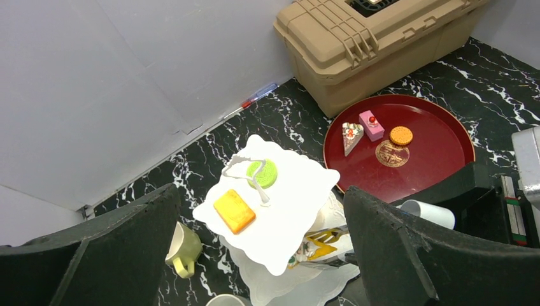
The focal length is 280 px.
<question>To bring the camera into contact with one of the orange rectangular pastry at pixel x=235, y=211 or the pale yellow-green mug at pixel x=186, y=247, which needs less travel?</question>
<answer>The orange rectangular pastry</answer>
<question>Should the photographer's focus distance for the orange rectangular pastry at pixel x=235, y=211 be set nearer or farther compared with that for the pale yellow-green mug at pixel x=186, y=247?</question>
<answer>Nearer</answer>
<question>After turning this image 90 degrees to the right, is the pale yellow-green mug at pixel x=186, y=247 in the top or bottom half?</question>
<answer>Top</answer>
